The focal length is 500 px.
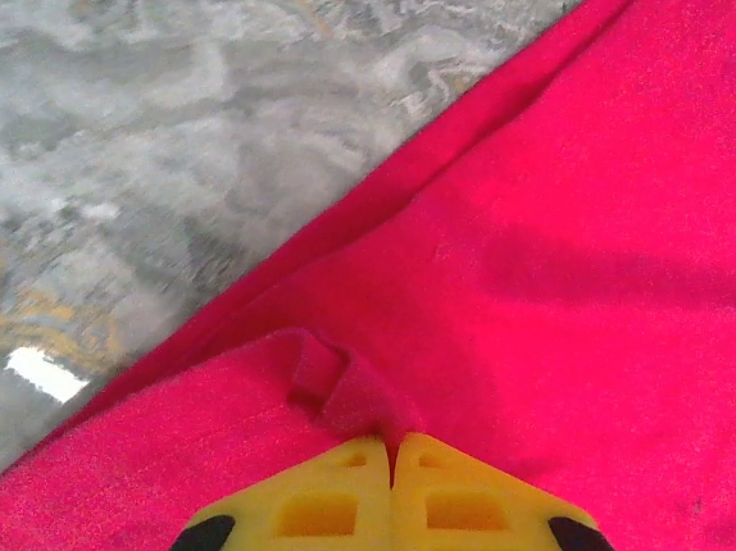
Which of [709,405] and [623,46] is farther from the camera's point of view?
[709,405]

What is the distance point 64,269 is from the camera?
121 millimetres

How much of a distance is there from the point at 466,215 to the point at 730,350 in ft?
0.33

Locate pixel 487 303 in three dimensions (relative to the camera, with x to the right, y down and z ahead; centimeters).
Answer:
(3.2, 0.7, 13.5)

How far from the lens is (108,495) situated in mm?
131

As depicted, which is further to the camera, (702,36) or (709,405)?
(709,405)

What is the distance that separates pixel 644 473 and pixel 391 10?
0.516ft

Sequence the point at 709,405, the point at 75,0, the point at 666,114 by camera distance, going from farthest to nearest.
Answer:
the point at 709,405 > the point at 666,114 > the point at 75,0

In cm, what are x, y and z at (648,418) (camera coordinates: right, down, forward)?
(8.8, 4.5, 15.4)

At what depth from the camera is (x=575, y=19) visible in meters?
0.12

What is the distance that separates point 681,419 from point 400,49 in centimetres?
14.1

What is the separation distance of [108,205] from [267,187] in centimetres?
3.7

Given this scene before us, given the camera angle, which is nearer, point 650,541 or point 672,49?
point 672,49

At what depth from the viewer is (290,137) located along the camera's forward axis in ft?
0.39

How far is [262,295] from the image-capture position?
0.13m

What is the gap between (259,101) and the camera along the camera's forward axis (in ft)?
0.38

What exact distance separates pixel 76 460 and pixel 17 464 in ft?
0.05

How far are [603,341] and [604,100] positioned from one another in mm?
67

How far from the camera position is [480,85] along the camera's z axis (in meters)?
0.12

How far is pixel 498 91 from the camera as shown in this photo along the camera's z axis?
121 mm

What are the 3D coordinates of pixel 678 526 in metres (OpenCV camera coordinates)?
(0.107, 0.086, 0.168)

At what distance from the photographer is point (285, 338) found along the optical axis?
0.406ft

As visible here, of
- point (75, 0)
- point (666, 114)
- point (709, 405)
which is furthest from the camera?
point (709, 405)
